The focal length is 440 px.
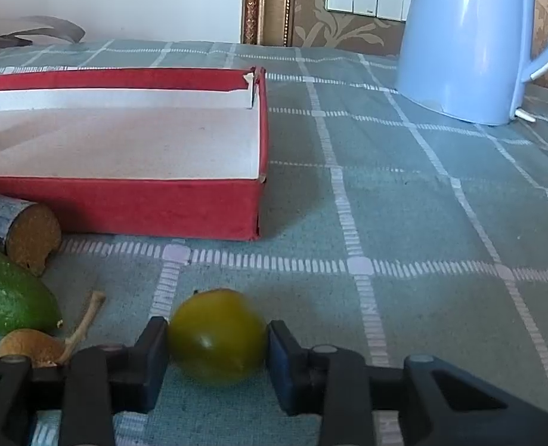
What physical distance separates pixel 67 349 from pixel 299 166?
0.205 metres

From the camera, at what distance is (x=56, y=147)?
0.289 metres

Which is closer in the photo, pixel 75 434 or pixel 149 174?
pixel 75 434

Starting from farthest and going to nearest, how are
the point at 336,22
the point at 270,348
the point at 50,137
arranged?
1. the point at 336,22
2. the point at 50,137
3. the point at 270,348

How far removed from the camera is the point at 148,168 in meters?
0.273

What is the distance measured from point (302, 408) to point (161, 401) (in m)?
0.070

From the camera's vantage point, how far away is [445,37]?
0.419 meters

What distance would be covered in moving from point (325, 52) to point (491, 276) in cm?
47.4

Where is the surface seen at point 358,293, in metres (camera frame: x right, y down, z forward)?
(0.040, 0.032, 0.203)

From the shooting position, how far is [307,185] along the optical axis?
282mm

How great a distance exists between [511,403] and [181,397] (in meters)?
0.115

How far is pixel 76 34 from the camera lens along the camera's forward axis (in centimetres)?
58.8

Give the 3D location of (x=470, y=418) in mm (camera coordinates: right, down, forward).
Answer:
(34, 33, 65)

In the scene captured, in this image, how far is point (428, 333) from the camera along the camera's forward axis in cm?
18.6

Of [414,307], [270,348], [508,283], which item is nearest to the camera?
[270,348]

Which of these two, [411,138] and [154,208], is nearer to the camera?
[154,208]

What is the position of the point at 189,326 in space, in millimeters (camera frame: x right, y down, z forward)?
(-25, 31, 127)

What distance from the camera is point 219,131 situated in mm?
326

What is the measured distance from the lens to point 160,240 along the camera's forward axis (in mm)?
218

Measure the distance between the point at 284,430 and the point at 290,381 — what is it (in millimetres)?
57

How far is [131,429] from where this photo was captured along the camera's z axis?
0.133 metres

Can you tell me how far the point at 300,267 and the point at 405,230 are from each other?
2.93 inches

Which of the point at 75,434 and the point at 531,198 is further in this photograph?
the point at 531,198
